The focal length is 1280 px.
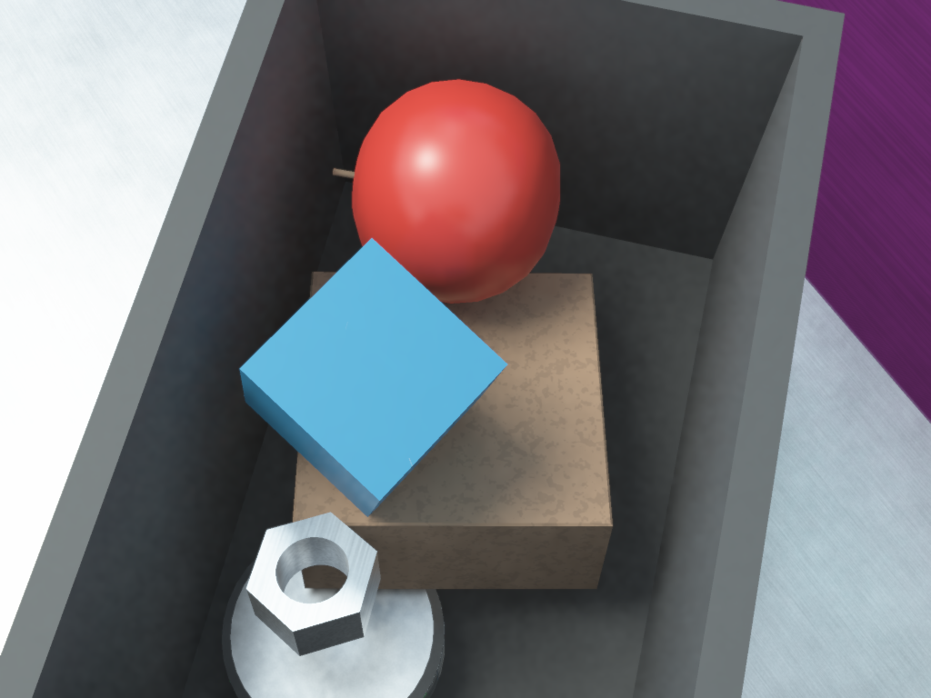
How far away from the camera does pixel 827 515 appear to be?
54.3 centimetres

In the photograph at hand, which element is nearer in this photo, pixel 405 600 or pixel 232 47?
pixel 232 47

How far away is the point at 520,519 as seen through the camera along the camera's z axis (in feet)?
1.459

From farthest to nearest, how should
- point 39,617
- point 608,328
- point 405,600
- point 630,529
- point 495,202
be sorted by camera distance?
point 608,328 → point 630,529 → point 405,600 → point 495,202 → point 39,617

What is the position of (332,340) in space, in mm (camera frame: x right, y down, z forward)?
(-41, -3, 396)

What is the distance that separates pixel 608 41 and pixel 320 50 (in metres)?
0.116

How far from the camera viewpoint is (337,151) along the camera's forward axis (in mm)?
572

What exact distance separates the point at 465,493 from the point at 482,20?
0.564 feet

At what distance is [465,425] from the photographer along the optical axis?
0.466 m

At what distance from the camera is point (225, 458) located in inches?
19.47

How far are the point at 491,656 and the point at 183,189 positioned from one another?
0.229 m

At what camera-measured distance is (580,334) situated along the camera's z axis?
0.490 meters

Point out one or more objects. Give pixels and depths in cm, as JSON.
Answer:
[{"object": "nut", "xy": [300, 553], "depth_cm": 43.7}]

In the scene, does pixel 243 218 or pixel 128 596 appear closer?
pixel 128 596

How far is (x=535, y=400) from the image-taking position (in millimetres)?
473

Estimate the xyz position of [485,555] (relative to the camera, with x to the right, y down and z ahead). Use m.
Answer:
(0.007, 0.075, 0.463)

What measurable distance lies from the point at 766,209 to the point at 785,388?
0.240 feet

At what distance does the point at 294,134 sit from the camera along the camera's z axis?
490mm
